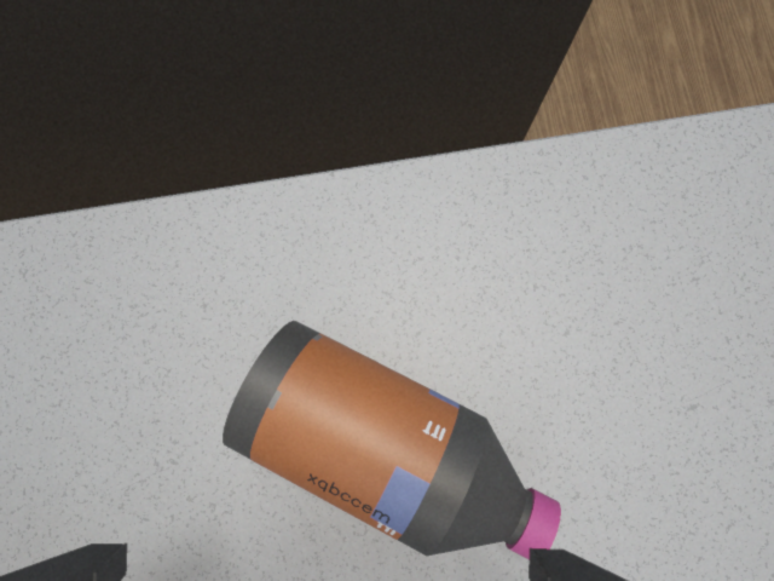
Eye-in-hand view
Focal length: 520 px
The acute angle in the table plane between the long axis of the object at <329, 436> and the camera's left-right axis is 27 degrees.
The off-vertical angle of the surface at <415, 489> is 80 degrees.
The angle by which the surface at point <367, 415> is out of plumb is 70 degrees.
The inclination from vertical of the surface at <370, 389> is 50 degrees.
